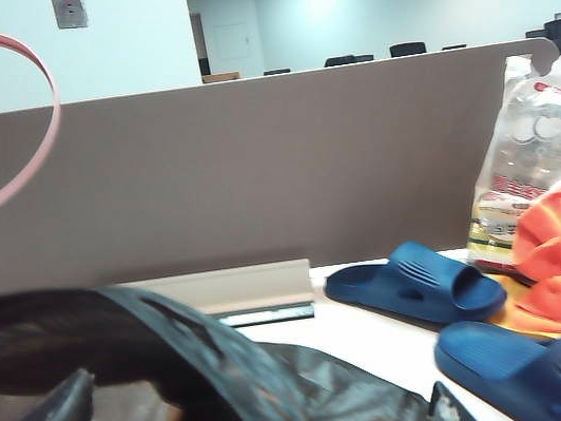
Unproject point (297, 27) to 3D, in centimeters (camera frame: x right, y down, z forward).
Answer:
(20.9, -218.1, 569.2)

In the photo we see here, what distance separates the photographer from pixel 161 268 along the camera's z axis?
82.7 cm

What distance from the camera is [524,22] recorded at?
4574 mm

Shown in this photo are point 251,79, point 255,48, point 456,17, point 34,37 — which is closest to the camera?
point 251,79

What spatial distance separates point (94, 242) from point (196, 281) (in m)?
0.185

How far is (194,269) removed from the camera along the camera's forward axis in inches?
32.51

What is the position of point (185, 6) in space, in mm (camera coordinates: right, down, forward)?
(-478, -1023, 2422)

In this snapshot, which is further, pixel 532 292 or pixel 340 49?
pixel 340 49

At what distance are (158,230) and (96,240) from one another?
0.343ft

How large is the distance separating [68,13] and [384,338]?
2062mm

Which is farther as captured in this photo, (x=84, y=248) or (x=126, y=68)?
(x=126, y=68)

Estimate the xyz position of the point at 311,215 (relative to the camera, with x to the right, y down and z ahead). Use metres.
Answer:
(0.052, 0.009, 0.791)

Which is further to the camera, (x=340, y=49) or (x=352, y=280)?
(x=340, y=49)

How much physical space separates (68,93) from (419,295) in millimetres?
1952

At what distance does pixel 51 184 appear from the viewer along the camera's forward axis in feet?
2.579

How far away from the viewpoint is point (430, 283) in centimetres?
60.7

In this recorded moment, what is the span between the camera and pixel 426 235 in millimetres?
797

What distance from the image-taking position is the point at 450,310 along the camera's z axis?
0.586 m

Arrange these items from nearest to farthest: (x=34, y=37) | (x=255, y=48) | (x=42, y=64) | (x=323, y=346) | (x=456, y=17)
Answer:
(x=42, y=64)
(x=323, y=346)
(x=34, y=37)
(x=456, y=17)
(x=255, y=48)

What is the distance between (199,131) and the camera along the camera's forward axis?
752mm

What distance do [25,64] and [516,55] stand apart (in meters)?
1.939

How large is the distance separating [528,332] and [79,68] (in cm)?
211.4

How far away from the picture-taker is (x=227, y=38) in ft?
19.719
